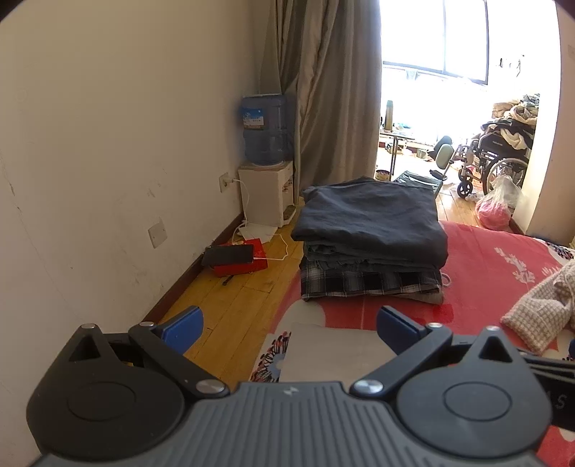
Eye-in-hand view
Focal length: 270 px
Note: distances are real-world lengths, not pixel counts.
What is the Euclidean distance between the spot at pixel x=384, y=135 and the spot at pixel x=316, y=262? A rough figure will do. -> around 1.6 m
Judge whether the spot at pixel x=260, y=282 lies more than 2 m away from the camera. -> no
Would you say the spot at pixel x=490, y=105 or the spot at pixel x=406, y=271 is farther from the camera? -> the spot at pixel x=490, y=105
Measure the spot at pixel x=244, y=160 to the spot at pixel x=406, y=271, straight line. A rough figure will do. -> around 1.3 m
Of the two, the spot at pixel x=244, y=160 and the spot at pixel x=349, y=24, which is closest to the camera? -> the spot at pixel x=349, y=24
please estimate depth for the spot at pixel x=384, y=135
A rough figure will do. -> around 1.7 m
